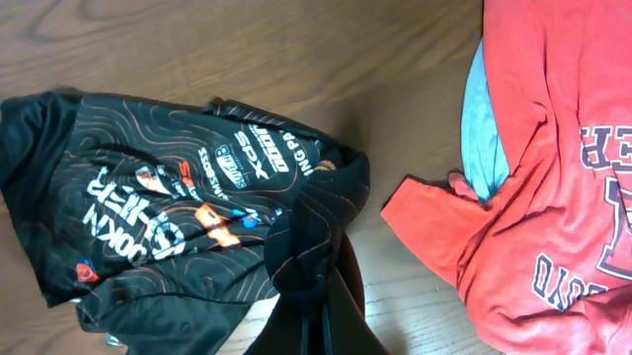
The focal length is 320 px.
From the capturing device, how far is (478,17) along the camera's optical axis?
0.371 m

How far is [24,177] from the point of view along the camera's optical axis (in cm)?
45.7

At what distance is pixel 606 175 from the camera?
0.343 metres

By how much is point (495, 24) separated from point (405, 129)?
152mm

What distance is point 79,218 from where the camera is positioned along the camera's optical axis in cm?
44.4

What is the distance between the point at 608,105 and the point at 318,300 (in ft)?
1.373

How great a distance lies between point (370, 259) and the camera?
0.393m

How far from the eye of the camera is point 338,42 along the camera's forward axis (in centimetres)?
39.7

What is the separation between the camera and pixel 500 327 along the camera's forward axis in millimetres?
342

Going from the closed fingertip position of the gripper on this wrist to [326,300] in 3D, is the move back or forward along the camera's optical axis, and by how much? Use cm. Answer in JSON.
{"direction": "back", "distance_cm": 2.2}

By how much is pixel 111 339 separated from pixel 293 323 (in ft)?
1.700

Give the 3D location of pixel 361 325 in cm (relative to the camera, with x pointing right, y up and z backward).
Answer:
(0.9, -2.9, -6.1)

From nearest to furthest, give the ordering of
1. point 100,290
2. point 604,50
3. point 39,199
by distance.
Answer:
point 604,50
point 100,290
point 39,199

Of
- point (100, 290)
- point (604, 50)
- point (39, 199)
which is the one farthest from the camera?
point (39, 199)

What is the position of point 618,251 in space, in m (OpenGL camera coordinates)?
(0.333, -0.083, -0.346)

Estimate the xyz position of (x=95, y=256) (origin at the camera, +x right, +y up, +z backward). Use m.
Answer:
(-0.301, -0.112, -0.439)

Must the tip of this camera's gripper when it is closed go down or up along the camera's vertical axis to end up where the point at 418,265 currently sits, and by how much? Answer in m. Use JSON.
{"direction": "down", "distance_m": 0.073}

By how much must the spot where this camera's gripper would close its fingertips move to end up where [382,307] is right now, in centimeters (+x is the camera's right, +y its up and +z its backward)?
(8.5, -12.5, -29.5)

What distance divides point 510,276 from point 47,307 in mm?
610

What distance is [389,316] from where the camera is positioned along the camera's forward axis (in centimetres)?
38.9

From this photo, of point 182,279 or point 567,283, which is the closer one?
point 567,283

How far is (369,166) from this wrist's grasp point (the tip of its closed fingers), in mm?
309

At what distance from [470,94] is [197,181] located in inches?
13.90

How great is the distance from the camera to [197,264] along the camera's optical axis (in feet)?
1.349

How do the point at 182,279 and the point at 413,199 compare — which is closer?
the point at 413,199

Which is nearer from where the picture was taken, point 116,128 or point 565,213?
point 565,213

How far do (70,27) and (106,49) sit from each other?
0.068 meters
